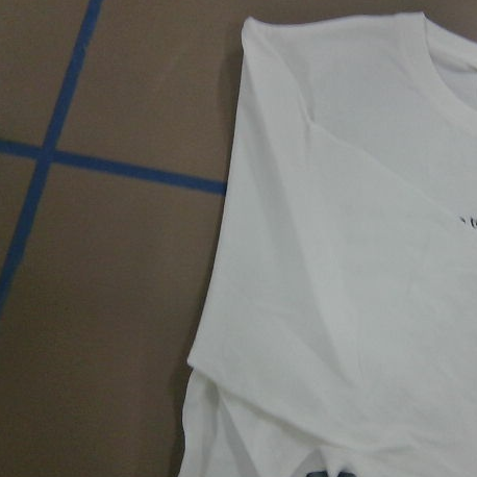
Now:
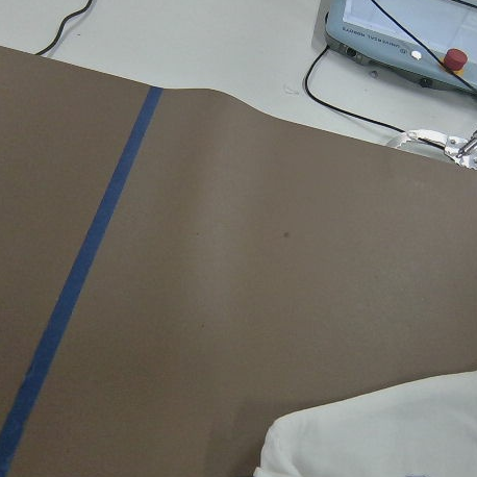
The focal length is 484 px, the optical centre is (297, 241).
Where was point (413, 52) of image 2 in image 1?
out of view
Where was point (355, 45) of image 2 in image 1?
out of view
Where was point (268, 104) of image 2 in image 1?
out of view
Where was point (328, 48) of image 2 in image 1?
out of view
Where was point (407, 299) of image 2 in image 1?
out of view
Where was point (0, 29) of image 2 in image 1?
out of view
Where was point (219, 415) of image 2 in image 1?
[214, 26]
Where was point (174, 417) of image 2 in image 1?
[186, 24]
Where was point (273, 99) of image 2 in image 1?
out of view
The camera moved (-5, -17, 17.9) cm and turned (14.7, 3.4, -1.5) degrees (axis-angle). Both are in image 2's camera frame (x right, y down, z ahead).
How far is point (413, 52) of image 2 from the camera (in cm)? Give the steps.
Match in image 1: out of view, so can't triangulate
Depth by eye ~ 64.9 cm
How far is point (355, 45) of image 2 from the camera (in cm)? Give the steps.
Match in image 1: out of view, so can't triangulate
Depth by eye ~ 63.6 cm
